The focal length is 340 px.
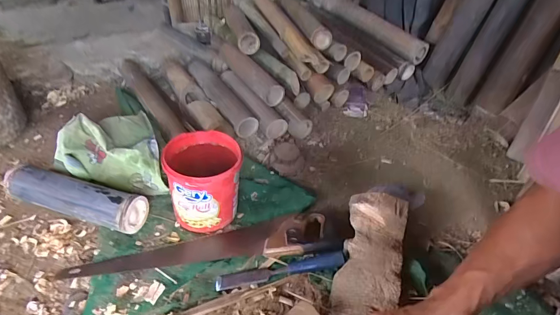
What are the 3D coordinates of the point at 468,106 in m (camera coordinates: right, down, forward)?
(0.609, -0.163, 1.119)

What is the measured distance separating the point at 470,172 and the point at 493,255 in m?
0.55

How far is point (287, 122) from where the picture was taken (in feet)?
2.90

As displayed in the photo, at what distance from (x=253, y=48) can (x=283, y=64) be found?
4.58 inches

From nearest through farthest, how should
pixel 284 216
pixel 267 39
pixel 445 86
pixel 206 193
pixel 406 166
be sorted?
pixel 206 193, pixel 284 216, pixel 406 166, pixel 267 39, pixel 445 86

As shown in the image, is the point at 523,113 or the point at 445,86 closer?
the point at 523,113

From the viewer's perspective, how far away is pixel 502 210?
30.48 inches

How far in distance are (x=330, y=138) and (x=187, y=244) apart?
1.528ft

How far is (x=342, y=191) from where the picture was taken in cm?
79.8

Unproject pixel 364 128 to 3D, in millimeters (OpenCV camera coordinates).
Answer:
(238, -80, 973)

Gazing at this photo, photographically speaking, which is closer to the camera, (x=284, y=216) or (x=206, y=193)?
(x=206, y=193)

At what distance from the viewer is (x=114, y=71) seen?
1051 millimetres

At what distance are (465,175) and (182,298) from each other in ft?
2.36

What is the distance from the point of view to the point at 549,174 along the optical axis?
34.3 cm

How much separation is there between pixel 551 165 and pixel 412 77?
89.1 centimetres

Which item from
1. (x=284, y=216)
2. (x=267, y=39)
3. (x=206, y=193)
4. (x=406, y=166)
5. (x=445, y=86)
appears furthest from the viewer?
(x=445, y=86)

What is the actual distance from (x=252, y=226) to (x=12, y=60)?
89.7 cm

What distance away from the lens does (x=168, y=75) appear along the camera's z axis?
100.2 cm

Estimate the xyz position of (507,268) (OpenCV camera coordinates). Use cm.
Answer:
(25.1, 12.3, 37.6)

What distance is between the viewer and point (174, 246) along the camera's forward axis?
65.0 centimetres

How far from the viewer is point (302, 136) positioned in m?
0.92

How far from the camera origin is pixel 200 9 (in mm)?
1253
